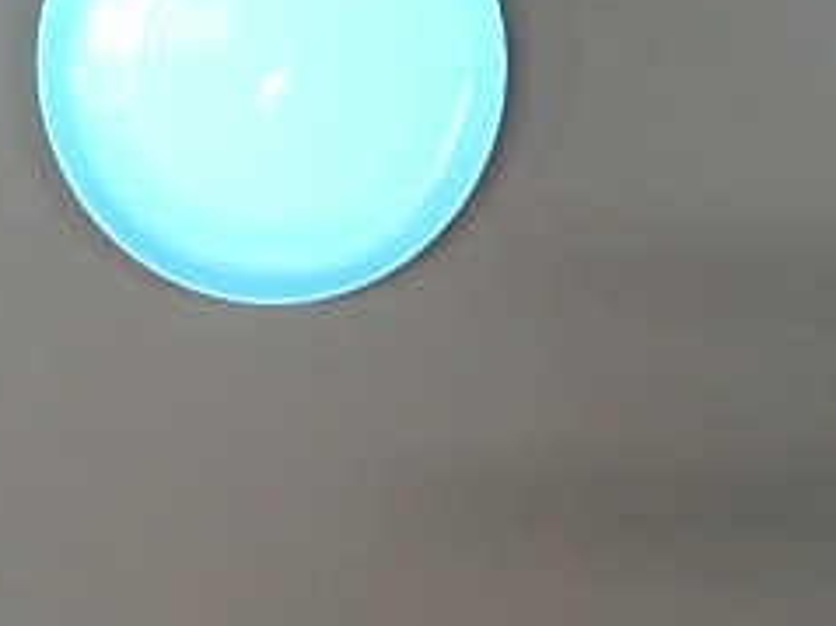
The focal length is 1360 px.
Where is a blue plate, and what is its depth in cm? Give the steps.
Position in the image: (274, 61)
Endpoints: (40, 62), (505, 62)
Span in the image = 505 - 40 = 465 px
True span ≈ 18.5 cm
Distance = focal length * true span / span in the image = 1360 * 18.5 / 465 = 54.1 cm
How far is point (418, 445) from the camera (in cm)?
58.5
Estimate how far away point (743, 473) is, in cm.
58.4
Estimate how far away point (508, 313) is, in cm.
57.2
